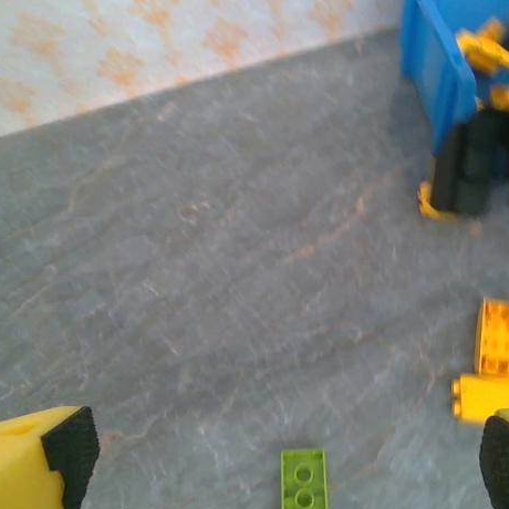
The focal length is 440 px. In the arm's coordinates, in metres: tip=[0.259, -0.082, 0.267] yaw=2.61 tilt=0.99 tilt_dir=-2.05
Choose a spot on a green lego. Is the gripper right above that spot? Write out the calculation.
Green lego: pixel (304, 486)
Where the gripper would land: (321, 495)
Offset right in the image: about -0.012 m
Offset up in the image: about 0.006 m
Image right, in the arm's axes = (cos(yaw), sin(yaw)) = (cos(2.61), sin(2.61)) = (-0.862, 0.507)
Image up, in the arm's axes = (-sin(yaw), cos(yaw)) = (-0.507, -0.862)
Move = offset right * image right + offset up * image up = -0.012 * (-0.862, 0.507) + 0.006 * (-0.507, -0.862) = (0.007, -0.011) m
Target = tip + move = (0.259, -0.082) + (0.007, -0.011) = (0.266, -0.093) m
Distance to move = sqrt(0.007^2 + (-0.011)^2) = 0.013 m
Lined up (within 0.02 m)? 0.013 < 0.02, so yes
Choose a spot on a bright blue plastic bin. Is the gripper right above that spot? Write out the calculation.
Bright blue plastic bin: pixel (442, 76)
Where the gripper would land: (321, 495)
Offset right in the image: about 0.133 m
Offset up in the image: about 0.351 m
Image right, in the arm's axes = (cos(yaw), sin(yaw)) = (cos(2.61), sin(2.61)) = (-0.862, 0.507)
Image up, in the arm's axes = (-sin(yaw), cos(yaw)) = (-0.507, -0.862)
Move = offset right * image right + offset up * image up = 0.133 * (-0.862, 0.507) + 0.351 * (-0.507, -0.862) = (-0.293, -0.235) m
Target = tip + move = (0.259, -0.082) + (-0.293, -0.235) = (-0.034, -0.317) m
Distance to move = sqrt((-0.293)^2 + (-0.235)^2) = 0.376 m
Lined up (within 0.02 m)? 0.376 >= 0.02, so no
